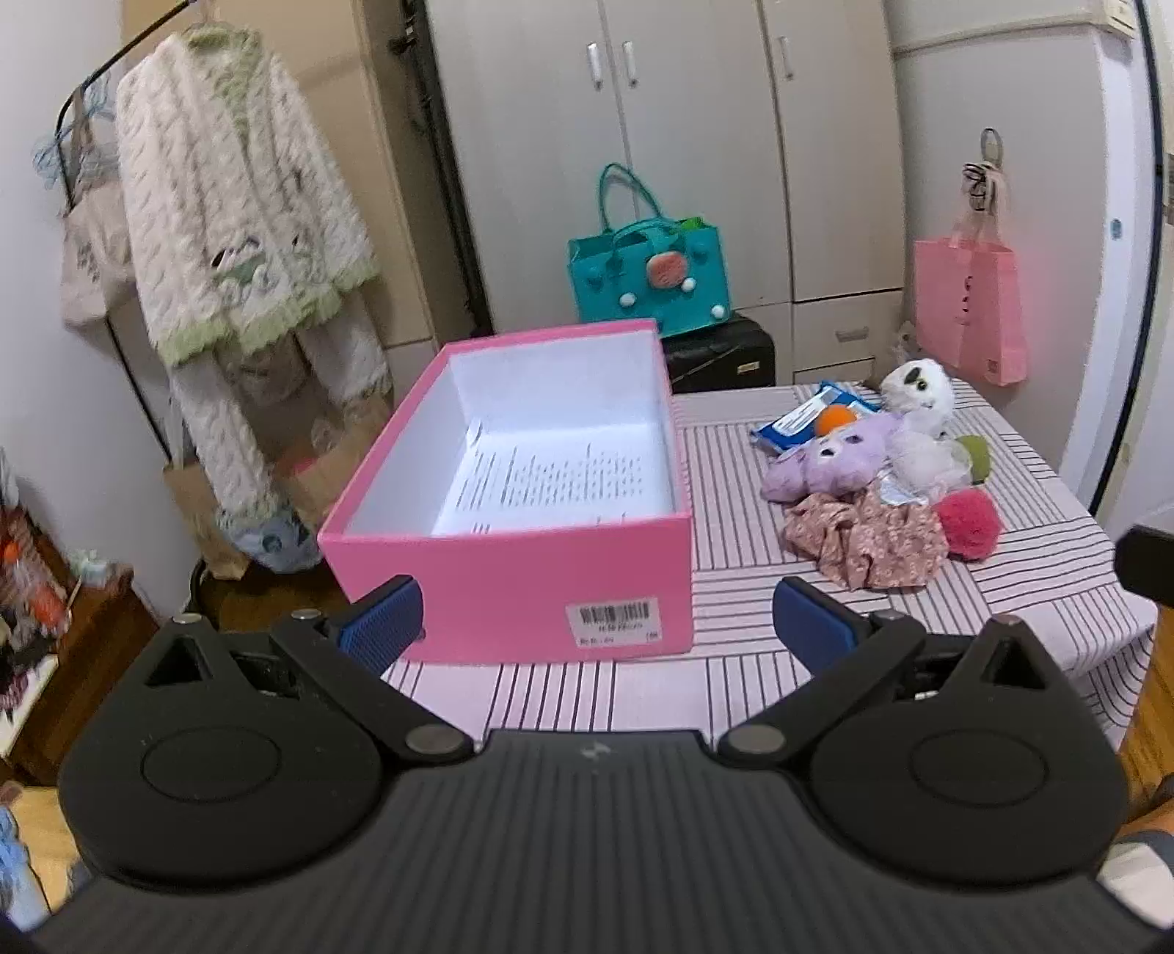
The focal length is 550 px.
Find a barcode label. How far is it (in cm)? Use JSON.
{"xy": [633, 621], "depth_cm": 28.3}
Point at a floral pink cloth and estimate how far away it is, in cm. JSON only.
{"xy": [862, 541], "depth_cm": 30.9}
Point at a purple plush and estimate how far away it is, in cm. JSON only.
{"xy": [841, 461], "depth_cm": 34.9}
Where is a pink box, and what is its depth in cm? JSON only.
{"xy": [523, 481], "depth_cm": 47.8}
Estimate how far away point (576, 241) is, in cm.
103.0
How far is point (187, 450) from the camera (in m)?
1.070
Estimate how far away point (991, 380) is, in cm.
82.3
